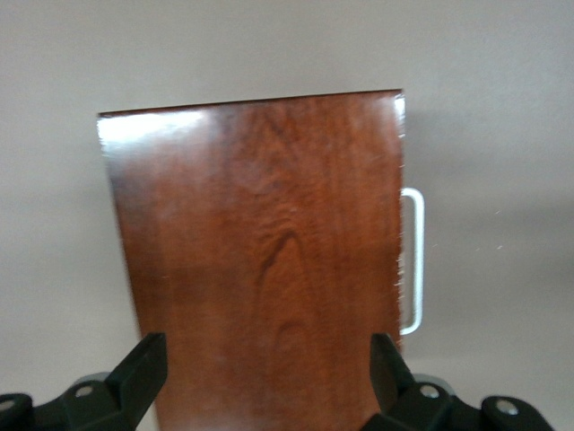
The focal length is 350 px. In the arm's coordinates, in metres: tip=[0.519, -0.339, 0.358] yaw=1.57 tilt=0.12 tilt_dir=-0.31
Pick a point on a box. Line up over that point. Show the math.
Box: at (270, 260)
Spot straight below the gripper: (284, 253)
Error right in the picture ≈ -0.013 m
Error up in the picture ≈ -0.008 m
Picture right, in the arm's axes = (cos(yaw), sin(yaw)) = (cos(1.57), sin(1.57)) = (0.001, 1.000)
Picture up, in the arm's axes = (-sin(yaw), cos(yaw)) = (-1.000, 0.001)
Move = error right × picture right + error up × picture up = -0.013 × (0.001, 1.000) + (-0.008) × (-1.000, 0.001) = (0.008, -0.013) m
New position = tip + move = (0.519, -0.339) + (0.008, -0.013) = (0.527, -0.352) m
Distance to move = √(0.008² + (-0.013)²) = 0.015 m
Already lined up (within 0.02 m)? 0.015 < 0.02, so yes
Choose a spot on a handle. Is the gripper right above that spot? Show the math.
Handle: at (419, 261)
Spot straight below the gripper: (284, 253)
Error right in the picture ≈ 0.194 m
Error up in the picture ≈ -0.081 m
Picture right, in the arm's axes = (cos(yaw), sin(yaw)) = (cos(1.57), sin(1.57)) = (0.001, 1.000)
Picture up, in the arm's axes = (-sin(yaw), cos(yaw)) = (-1.000, 0.001)
Move = error right × picture right + error up × picture up = 0.194 × (0.001, 1.000) + (-0.081) × (-1.000, 0.001) = (0.081, 0.194) m
New position = tip + move = (0.519, -0.339) + (0.081, 0.194) = (0.600, -0.145) m
Distance to move = √(0.081² + 0.194²) = 0.210 m
Lined up (within 0.02 m)? 0.210 ≥ 0.02, so no
